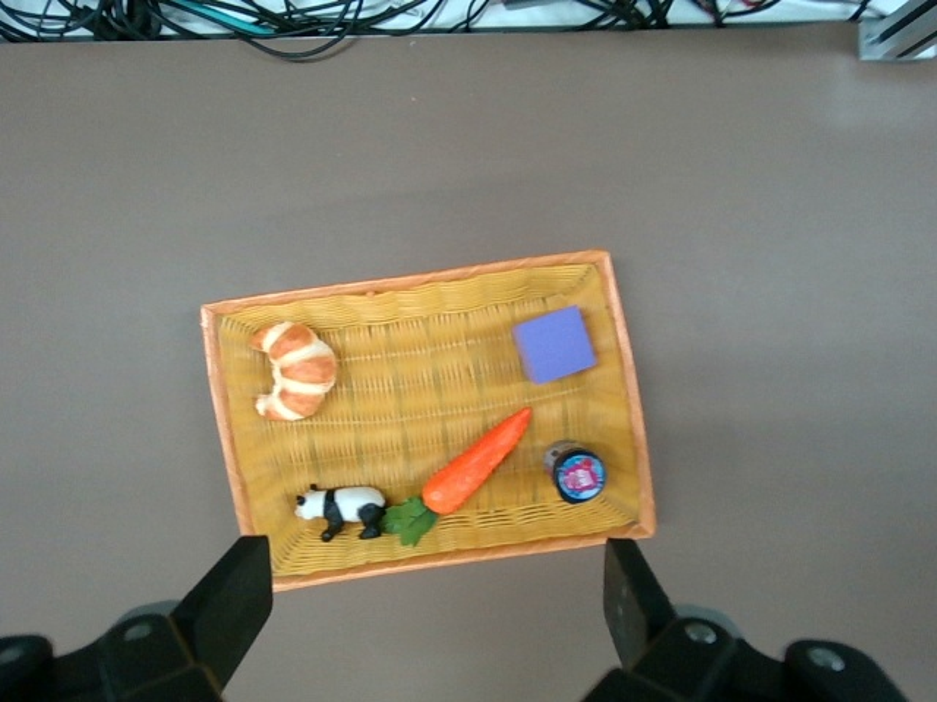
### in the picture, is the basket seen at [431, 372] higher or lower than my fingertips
higher

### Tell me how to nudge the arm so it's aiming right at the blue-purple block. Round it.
3 in right, 2 in up

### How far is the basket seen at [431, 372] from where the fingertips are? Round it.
17 in

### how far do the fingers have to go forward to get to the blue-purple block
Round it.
15 in

